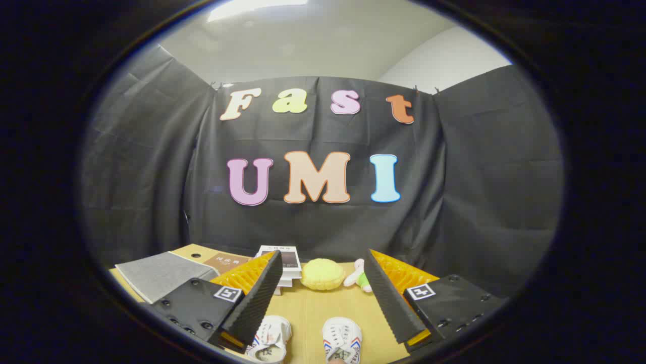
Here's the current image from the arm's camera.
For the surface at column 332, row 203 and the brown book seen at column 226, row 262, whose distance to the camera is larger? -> I think the surface at column 332, row 203.
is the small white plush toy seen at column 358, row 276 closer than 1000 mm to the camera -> Yes
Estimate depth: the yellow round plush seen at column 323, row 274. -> Close to 490 mm.
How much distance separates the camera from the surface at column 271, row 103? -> Its depth is about 929 mm.
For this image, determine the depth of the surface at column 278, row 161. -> It's roughly 912 mm from the lens.
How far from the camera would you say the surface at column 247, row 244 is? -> I'd estimate 879 mm.
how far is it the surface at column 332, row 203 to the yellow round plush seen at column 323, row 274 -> Estimated: 485 mm.
